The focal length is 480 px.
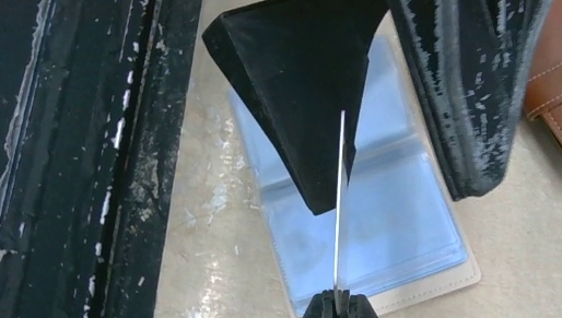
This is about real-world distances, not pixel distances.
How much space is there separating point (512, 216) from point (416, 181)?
2.25 inches

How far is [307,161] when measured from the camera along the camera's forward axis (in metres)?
0.168

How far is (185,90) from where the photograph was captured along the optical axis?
12.11 inches

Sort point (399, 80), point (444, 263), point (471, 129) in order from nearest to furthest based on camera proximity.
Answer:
point (471, 129), point (444, 263), point (399, 80)

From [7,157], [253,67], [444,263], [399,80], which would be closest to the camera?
[253,67]

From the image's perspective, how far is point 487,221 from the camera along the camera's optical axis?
249mm

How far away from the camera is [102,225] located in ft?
0.942

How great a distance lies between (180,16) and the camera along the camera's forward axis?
0.323 metres

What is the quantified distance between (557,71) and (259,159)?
17.1 centimetres

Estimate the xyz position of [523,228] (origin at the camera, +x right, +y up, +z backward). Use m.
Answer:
(0.133, -0.038, -0.244)

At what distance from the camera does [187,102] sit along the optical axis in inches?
11.98

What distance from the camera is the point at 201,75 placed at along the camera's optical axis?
30.7cm

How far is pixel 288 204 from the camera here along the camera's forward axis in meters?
0.266

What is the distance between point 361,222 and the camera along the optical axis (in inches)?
10.05

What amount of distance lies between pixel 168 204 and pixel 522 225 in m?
0.202

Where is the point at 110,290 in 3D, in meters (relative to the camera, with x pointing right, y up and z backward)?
(-0.096, -0.075, -0.280)

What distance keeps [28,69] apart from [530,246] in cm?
31.6

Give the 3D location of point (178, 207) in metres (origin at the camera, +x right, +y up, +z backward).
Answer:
(-0.058, -0.028, -0.285)

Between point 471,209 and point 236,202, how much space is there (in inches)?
5.27

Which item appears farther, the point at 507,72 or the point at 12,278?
the point at 12,278

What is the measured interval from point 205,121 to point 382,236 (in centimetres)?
12.7

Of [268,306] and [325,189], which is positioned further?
[268,306]

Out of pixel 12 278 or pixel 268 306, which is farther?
pixel 12 278
